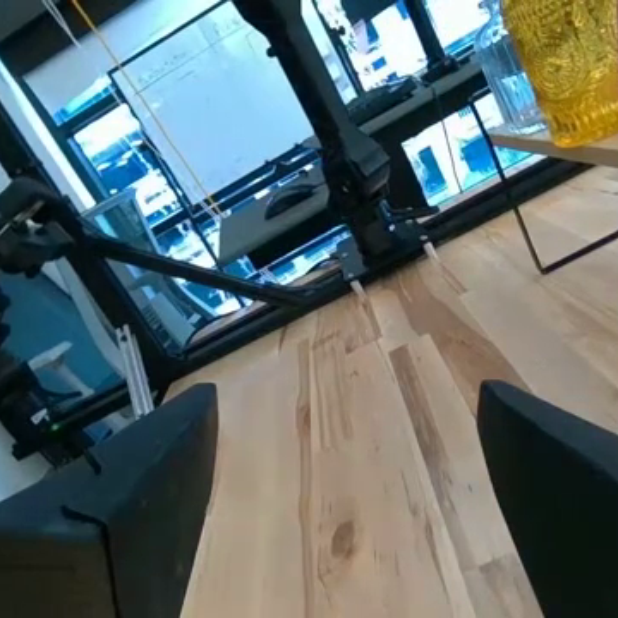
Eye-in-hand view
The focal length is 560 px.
[request] To point the jaws dead-on at the amber-yellow vase, how much should they move horizontally and vertically in the tool frame in cm? Use signs: + is right and down.
[reply] (+13.8, -9.3)
[request] How much more must the gripper move forward for its fingers to be level with the amber-yellow vase in cm?
[reply] 25.1
